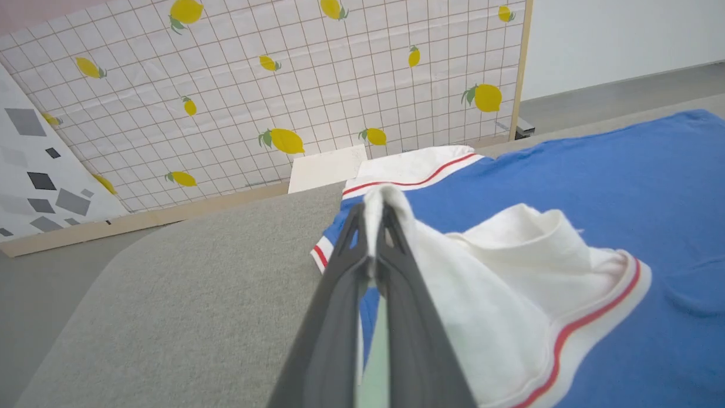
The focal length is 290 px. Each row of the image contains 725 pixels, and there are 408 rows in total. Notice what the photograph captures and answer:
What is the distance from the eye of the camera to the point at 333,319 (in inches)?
2.56

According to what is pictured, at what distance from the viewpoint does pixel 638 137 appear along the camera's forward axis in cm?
31.2

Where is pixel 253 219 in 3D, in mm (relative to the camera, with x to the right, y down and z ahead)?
(-128, 18, 334)

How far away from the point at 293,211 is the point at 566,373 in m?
0.27

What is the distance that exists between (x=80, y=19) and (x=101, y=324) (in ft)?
2.32

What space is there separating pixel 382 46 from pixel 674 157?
60.3 cm

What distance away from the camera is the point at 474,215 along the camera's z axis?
263mm

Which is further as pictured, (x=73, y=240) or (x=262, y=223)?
(x=73, y=240)

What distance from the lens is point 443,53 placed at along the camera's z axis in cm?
71.5

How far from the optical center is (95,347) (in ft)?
0.81

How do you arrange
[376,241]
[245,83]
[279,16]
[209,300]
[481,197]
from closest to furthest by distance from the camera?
[376,241]
[209,300]
[481,197]
[279,16]
[245,83]

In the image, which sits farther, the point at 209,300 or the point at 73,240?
the point at 73,240

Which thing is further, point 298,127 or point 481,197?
point 298,127

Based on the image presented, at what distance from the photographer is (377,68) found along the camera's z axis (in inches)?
28.40

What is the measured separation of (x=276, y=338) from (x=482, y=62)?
809mm

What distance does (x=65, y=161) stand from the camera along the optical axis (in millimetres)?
776

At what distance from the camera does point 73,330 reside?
271mm

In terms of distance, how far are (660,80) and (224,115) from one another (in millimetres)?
1551

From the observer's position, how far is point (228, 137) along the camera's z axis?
0.79 meters

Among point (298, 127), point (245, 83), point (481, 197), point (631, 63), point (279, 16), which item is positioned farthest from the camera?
point (631, 63)

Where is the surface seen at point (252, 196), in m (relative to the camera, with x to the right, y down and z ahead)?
(-0.361, -0.027, 0.935)

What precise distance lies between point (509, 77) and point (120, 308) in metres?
0.94

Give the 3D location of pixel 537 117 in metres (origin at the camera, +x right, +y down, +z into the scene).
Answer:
(0.666, -0.330, 1.063)
